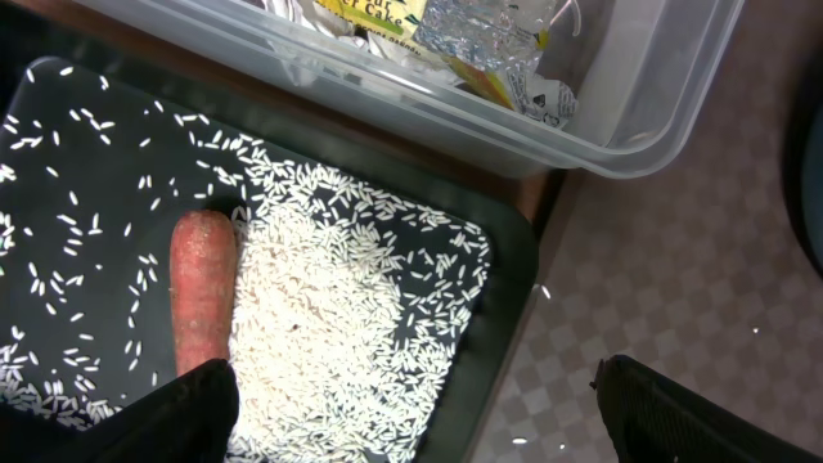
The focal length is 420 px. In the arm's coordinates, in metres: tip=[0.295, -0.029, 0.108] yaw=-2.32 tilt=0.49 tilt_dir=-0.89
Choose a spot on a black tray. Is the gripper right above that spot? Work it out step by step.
Black tray: at (32, 39)
Where the gripper would land: (395, 306)
Gap right in the picture ~ -0.176 m
Gap up in the picture ~ 0.127 m
Picture right, in the arm's axes = (cos(yaw), sin(yaw)) = (cos(-2.32), sin(-2.32)) = (-0.681, -0.732)
Picture up, in the arm's axes = (-sin(yaw), cos(yaw)) = (0.732, -0.681)
Move = gap right * picture right + gap up * picture up = -0.176 * (-0.681, -0.732) + 0.127 * (0.732, -0.681) = (0.213, 0.042) m
Goal = tip + move = (0.295, -0.029) + (0.213, 0.042) = (0.508, 0.013) m
Length of the move = sqrt(0.213**2 + 0.042**2) = 0.217 m
Lined up (within 0.02 m)? 0.217 >= 0.02, so no
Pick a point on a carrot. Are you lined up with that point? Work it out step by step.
Carrot: at (203, 250)
Where the gripper would land: (395, 306)
Gap right in the picture ~ -0.085 m
Gap up in the picture ~ 0.028 m
Picture right, in the arm's axes = (cos(yaw), sin(yaw)) = (cos(-2.32), sin(-2.32)) = (-0.681, -0.732)
Picture up, in the arm's axes = (-sin(yaw), cos(yaw)) = (0.732, -0.681)
Move = gap right * picture right + gap up * picture up = -0.085 * (-0.681, -0.732) + 0.028 * (0.732, -0.681) = (0.078, 0.043) m
Goal = tip + move = (0.295, -0.029) + (0.078, 0.043) = (0.373, 0.014) m
Length of the move = sqrt(0.078**2 + 0.043**2) = 0.089 m
Lined up (within 0.02 m)? 0.089 >= 0.02, so no
